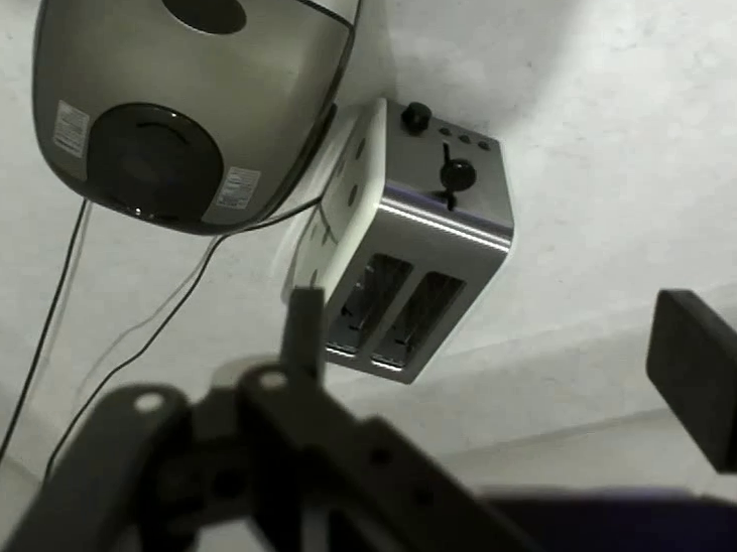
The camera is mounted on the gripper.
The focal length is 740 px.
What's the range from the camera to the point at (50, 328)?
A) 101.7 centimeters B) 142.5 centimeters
A
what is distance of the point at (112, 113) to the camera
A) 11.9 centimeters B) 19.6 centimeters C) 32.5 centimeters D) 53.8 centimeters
D
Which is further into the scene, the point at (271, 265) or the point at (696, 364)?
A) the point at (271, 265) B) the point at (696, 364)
A
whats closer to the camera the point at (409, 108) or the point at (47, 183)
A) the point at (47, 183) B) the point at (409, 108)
B
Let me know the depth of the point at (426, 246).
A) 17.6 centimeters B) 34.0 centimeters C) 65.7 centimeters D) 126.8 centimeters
C
